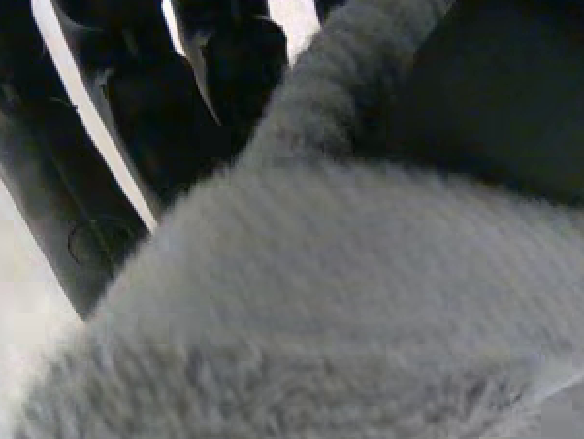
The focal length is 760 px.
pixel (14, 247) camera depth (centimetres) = 60
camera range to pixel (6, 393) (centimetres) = 56
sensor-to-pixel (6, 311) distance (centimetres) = 58
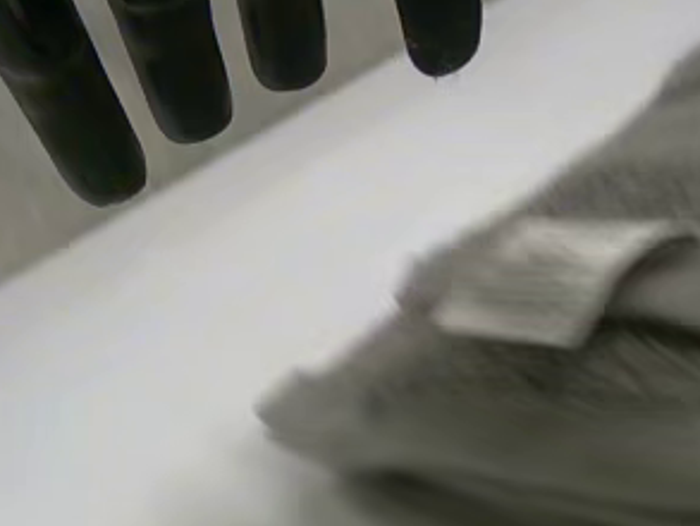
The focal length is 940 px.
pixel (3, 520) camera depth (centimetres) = 41
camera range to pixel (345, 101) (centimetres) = 68
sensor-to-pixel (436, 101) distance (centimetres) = 62
